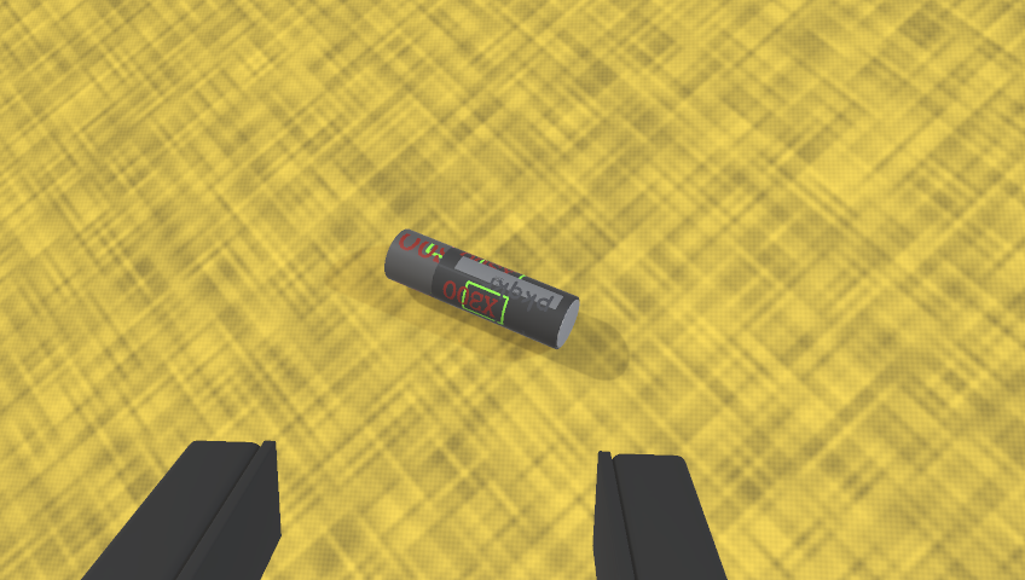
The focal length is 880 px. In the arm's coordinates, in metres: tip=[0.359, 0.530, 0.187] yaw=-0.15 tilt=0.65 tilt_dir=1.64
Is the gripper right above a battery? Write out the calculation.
Battery: pixel (482, 288)
Spot straight below the gripper: (544, 544)
Offset right in the image ≈ -0.014 m
Offset up in the image ≈ 0.061 m
Image right, in the arm's axes = (cos(yaw), sin(yaw)) = (cos(-0.15), sin(-0.15)) = (0.989, -0.149)
Image up, in the arm's axes = (-sin(yaw), cos(yaw)) = (0.149, 0.989)
Move = offset right × image right + offset up × image up = -0.014 × (0.989, -0.149) + 0.061 × (0.149, 0.989) = (-0.005, 0.062) m
Goal = tip + move = (0.359, 0.530) + (-0.005, 0.062) = (0.354, 0.592) m
Distance to move = √((-0.005)² + 0.062²) = 0.062 m
Lined up (within 0.02 m)? 0.062 ≥ 0.02, so no
